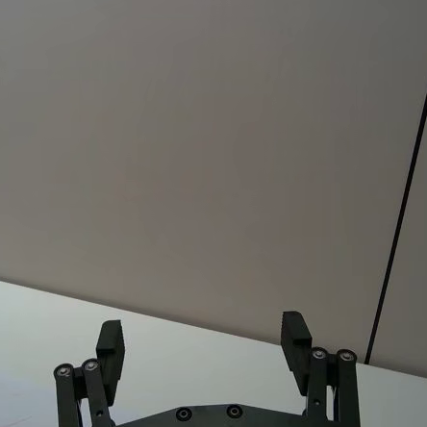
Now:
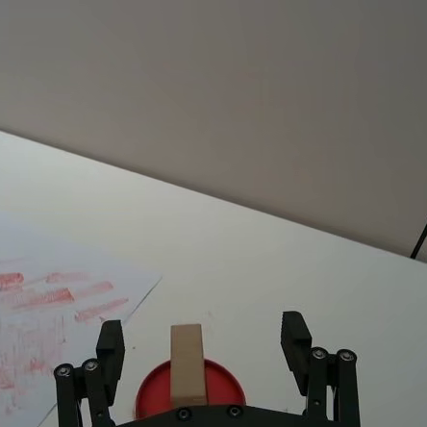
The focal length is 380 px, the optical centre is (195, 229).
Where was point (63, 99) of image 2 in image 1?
[44, 248]
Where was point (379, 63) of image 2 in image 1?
[309, 212]
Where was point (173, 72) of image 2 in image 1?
[143, 224]
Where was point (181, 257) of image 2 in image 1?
[168, 395]
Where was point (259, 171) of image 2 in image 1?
[225, 300]
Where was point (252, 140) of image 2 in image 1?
[216, 275]
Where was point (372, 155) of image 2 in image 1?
[317, 280]
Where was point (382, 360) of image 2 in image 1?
out of view
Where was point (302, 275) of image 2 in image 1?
[276, 398]
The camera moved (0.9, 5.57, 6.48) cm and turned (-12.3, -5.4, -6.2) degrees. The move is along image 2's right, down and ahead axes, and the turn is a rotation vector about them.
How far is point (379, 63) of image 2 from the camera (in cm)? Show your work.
Same point in image 1: (309, 212)
Lens distortion: small
With the camera's turn undone = (309, 212) rotated by (12.3, 5.4, 6.2) degrees = (359, 142)
Disparity in y = 142 − 63 = 79 px
Pixels from centre = 142 − 229 = -87 px
Depth = (focal length × move down − pixels from centre × move ahead) / disparity = (380 × 5.57 − (-87) × 6.48) / 79 = (2116.6 − (-563.76)) / 79 = 2680.36 / 79 = 33.9 cm
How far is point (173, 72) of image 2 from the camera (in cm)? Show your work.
Same point in image 1: (143, 224)
Lens distortion: small
With the camera's turn undone = (143, 224) rotated by (12.3, 5.4, 6.2) degrees = (184, 138)
Disparity in y = 138 − 72 = 66 px
Pixels from centre = 138 − 229 = -91 px
Depth = (focal length × move down − pixels from centre × move ahead) / disparity = (380 × 5.57 − (-91) × 6.48) / 66 = (2116.6 − (-589.68)) / 66 = 2706.28 / 66 = 41.0 cm
